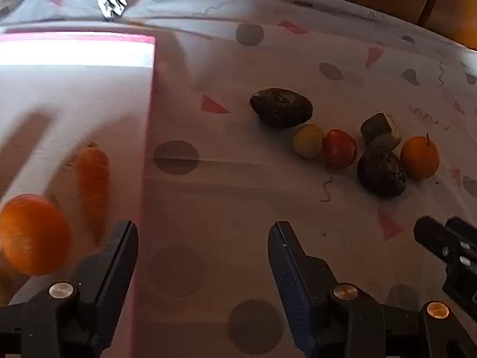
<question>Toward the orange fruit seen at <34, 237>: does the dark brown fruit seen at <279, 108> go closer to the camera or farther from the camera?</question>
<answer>closer</answer>
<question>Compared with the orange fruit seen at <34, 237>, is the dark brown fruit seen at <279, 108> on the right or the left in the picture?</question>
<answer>right</answer>
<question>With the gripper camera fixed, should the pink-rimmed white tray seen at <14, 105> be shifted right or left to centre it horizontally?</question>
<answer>right</answer>
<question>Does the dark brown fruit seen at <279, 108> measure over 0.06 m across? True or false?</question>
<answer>false</answer>
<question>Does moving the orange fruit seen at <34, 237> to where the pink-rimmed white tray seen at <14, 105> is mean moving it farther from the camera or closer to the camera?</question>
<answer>farther</answer>
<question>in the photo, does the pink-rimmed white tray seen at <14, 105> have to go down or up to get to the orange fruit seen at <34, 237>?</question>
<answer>down</answer>
